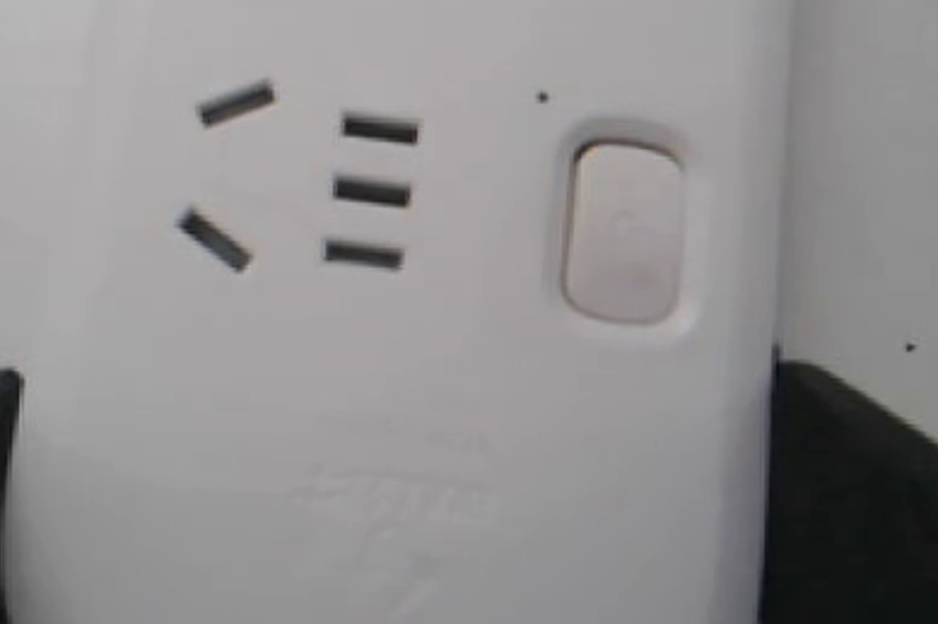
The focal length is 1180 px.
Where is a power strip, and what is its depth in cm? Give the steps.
Pixel: (389, 473)
Edges: (81, 182), (774, 224)
Span in pixels = sqrt((774 - 81)**2 + (224 - 182)**2) = 694 px
Actual span ~ 6.6 cm
Distance = focal length * actual span / span in pixels = 1180 * 6.6 / 694 = 11.2 cm
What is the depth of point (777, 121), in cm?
11.8
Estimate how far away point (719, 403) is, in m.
0.11
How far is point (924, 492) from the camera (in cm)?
9.0
